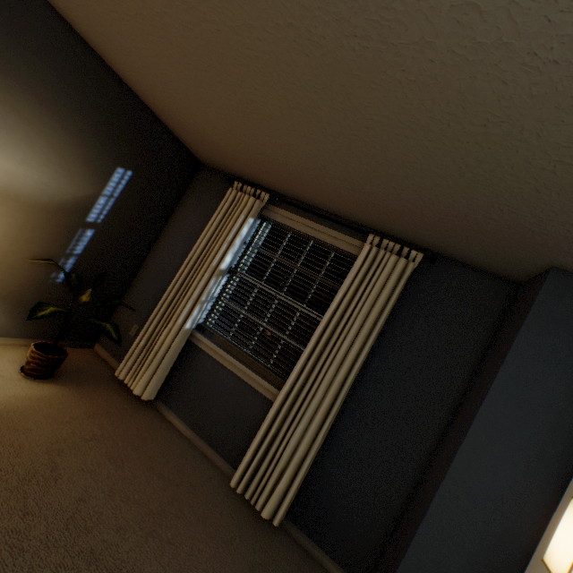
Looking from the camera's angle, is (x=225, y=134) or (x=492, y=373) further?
(x=225, y=134)

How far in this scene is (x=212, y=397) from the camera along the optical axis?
2.69 metres

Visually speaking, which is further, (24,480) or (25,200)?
(25,200)

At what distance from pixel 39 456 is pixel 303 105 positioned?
2563mm

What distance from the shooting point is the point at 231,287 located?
2992mm

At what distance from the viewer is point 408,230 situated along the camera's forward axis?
2232 millimetres

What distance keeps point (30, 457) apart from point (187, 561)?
1.11 metres

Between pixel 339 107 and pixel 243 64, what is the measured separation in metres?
0.55

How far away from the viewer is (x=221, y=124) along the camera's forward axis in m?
2.22

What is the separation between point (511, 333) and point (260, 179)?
243cm

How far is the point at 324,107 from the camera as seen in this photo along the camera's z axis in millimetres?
1449

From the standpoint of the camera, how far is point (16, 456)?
5.49 feet

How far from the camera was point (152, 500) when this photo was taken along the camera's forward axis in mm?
1871

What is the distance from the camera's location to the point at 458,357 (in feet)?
6.98

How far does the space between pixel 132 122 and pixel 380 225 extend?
240 cm

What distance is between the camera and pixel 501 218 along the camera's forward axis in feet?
5.01

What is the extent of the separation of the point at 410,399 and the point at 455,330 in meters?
0.62

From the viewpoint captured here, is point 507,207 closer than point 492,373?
Yes

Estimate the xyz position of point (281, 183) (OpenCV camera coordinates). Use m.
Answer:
(-0.05, -0.97, 2.71)

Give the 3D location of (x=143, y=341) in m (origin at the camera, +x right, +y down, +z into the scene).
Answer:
(-1.40, 0.54, 2.80)

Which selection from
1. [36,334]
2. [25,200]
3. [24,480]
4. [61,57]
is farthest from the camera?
[36,334]

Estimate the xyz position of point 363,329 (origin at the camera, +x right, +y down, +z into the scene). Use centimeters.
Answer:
(60, 33, 220)

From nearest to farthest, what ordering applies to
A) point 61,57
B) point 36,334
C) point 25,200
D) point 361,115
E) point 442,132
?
point 442,132, point 361,115, point 61,57, point 25,200, point 36,334
